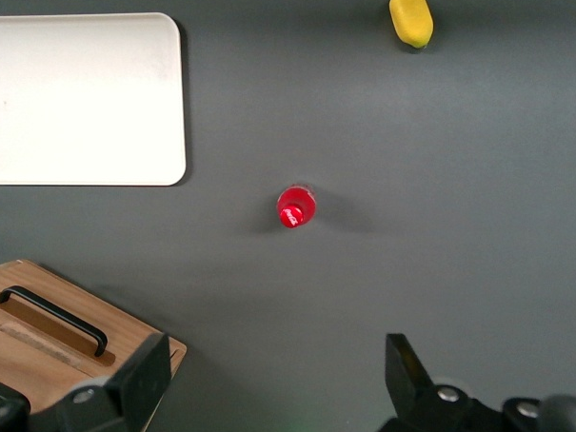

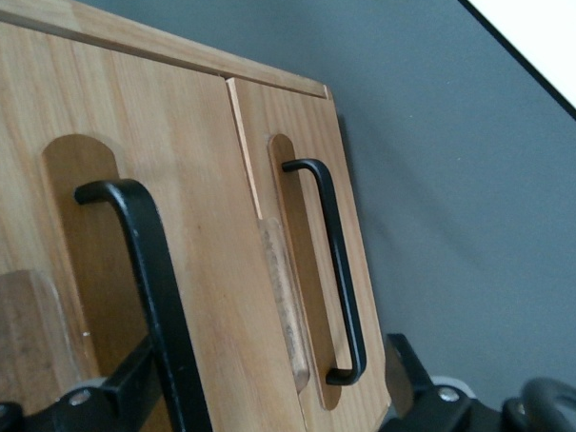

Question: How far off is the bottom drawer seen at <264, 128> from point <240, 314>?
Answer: 12.9 cm

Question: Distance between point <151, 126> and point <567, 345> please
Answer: 36.1 cm

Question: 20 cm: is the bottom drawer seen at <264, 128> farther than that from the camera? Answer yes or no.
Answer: yes

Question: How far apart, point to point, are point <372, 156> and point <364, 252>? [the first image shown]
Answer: 16.0 cm

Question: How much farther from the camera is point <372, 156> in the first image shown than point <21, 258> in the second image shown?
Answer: 46.4 cm

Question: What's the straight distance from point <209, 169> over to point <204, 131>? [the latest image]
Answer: 2.2 cm

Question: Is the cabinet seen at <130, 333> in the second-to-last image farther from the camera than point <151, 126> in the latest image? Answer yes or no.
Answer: yes

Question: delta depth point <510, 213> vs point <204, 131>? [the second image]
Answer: 9.8 cm

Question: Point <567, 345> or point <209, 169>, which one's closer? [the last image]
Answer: point <209, 169>

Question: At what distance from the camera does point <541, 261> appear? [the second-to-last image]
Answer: 59.7 cm

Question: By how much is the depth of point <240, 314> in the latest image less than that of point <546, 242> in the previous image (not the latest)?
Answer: 38.1 cm

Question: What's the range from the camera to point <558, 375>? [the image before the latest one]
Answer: 62.6 cm

